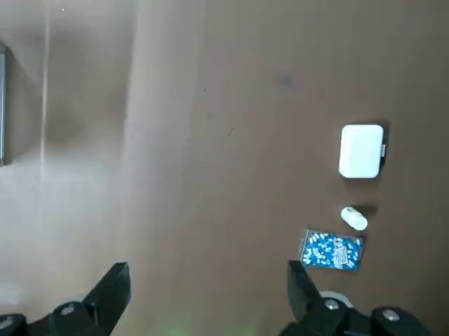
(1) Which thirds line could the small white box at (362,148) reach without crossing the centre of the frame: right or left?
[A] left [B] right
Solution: [B]
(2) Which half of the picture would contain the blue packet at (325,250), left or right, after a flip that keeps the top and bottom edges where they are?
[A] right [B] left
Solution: [B]
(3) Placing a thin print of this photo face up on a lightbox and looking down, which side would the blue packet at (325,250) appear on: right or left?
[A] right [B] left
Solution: [A]
